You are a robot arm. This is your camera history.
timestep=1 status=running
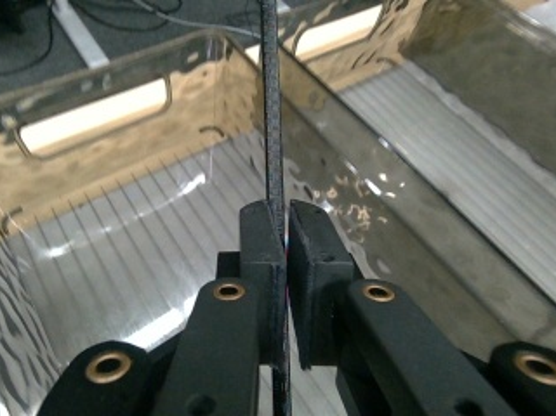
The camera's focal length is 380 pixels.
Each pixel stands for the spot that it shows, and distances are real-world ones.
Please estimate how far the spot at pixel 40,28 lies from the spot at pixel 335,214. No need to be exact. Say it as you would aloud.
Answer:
fifty-seven inches
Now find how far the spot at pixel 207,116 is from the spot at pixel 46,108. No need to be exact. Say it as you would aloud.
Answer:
four inches
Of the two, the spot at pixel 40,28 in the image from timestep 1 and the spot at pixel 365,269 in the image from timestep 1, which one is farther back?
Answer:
the spot at pixel 40,28 in the image from timestep 1
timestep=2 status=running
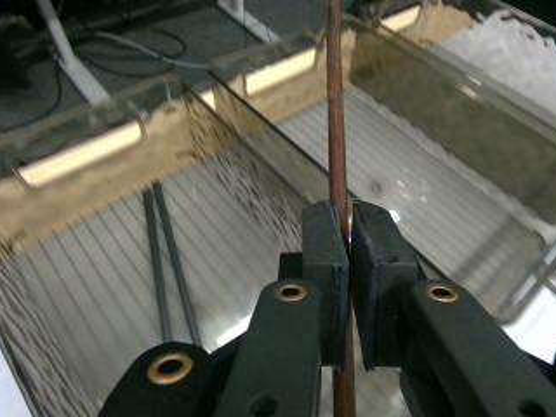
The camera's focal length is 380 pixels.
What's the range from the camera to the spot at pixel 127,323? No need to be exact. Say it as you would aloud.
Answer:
ten inches
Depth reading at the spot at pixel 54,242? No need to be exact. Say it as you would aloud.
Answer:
eleven inches
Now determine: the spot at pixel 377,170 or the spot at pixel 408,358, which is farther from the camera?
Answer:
the spot at pixel 377,170
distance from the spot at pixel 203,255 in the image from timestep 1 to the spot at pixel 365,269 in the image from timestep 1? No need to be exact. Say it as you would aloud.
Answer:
three inches
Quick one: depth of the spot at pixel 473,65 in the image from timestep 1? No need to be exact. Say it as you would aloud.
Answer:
twelve inches
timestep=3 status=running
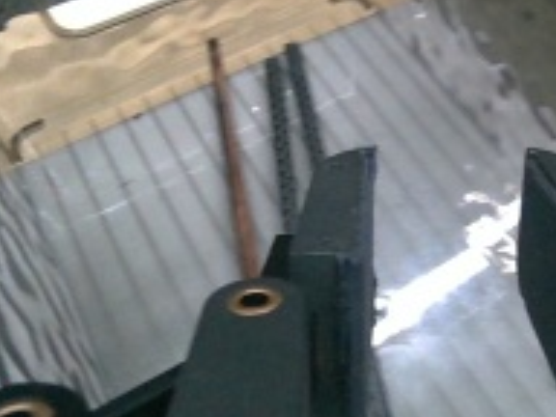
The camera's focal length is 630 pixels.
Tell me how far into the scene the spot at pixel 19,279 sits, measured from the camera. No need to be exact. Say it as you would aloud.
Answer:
seven inches
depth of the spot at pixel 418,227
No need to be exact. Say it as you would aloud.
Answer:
eight inches
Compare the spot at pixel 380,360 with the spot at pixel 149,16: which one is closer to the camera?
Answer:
the spot at pixel 380,360
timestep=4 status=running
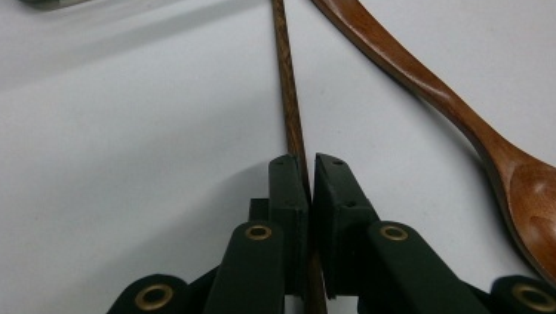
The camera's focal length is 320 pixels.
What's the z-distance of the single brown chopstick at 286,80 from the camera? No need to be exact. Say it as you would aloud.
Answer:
five inches
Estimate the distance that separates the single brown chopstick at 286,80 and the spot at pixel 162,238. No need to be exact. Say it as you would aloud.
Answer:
three inches
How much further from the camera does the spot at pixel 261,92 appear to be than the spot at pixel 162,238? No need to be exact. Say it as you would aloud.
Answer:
one inch
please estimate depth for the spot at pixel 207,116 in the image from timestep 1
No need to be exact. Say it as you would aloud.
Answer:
ten inches
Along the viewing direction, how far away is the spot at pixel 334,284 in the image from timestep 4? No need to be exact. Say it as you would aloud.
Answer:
three inches
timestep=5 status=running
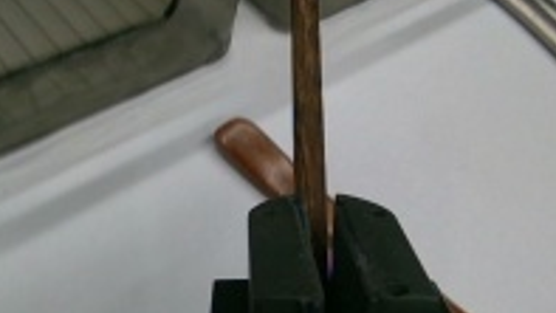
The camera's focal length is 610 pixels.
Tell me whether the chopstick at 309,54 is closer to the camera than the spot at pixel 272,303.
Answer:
no
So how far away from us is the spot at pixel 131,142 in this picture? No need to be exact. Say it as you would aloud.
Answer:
eight inches
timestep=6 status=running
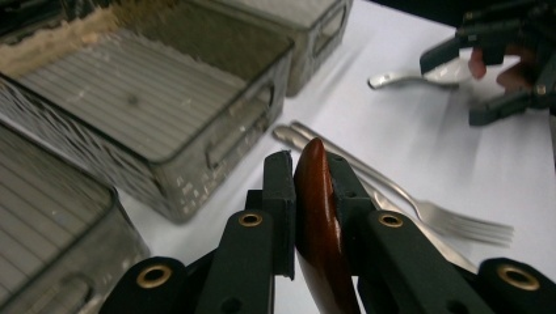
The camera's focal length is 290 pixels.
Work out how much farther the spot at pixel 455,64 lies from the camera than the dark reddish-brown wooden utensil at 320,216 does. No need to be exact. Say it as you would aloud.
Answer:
ten inches
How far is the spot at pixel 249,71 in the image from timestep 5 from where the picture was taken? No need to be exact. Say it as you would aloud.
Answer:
ten inches
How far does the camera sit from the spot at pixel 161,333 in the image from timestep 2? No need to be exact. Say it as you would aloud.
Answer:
ten inches
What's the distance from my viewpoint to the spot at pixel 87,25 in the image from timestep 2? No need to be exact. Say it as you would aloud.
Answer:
sixty-three inches
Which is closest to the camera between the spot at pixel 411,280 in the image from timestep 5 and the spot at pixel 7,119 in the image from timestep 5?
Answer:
the spot at pixel 411,280 in the image from timestep 5
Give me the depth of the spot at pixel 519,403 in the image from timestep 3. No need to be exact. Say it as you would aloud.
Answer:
seven inches
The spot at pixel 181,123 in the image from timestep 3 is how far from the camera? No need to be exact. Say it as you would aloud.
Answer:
nine inches
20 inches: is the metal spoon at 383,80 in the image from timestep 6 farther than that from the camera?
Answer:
no
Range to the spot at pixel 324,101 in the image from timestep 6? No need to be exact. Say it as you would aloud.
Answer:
twelve inches
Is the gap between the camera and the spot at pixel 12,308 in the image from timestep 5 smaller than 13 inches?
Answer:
yes
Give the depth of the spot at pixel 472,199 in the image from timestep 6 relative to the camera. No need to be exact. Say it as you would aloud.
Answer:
ten inches
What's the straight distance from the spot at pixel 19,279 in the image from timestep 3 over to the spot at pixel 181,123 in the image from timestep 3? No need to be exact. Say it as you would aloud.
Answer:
four inches
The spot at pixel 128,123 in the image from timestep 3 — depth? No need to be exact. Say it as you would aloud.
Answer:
nine inches
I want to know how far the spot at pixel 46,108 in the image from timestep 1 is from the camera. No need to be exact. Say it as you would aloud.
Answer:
seven inches
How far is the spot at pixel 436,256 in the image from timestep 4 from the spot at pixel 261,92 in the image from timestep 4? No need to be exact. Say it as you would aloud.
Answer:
four inches
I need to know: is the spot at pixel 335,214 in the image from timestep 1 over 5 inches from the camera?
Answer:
yes
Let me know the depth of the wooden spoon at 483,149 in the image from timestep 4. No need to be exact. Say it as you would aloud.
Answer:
five inches
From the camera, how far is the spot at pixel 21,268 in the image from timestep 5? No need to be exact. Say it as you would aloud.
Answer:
seven inches
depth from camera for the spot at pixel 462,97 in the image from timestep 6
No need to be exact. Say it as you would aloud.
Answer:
thirteen inches
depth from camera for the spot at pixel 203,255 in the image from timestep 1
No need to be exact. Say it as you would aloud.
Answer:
eight inches
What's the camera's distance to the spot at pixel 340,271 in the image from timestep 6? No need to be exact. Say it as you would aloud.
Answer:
three inches
